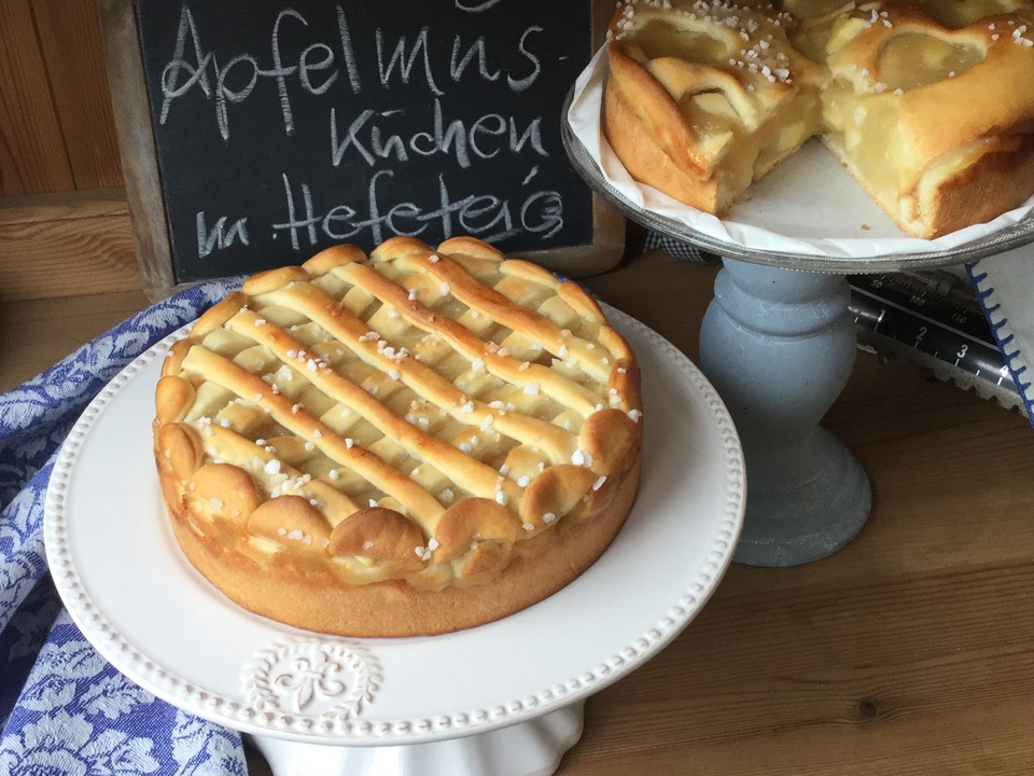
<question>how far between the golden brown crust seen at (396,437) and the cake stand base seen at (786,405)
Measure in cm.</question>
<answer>22.4 cm</answer>
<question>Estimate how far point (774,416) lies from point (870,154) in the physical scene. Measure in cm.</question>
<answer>14.5 cm</answer>
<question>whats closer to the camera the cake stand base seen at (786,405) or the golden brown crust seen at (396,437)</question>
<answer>the golden brown crust</answer>
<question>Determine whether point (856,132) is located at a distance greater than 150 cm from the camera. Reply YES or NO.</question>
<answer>NO</answer>
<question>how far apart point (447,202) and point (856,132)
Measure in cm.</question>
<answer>25.8 cm</answer>
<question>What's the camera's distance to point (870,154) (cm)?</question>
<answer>77.4 cm</answer>
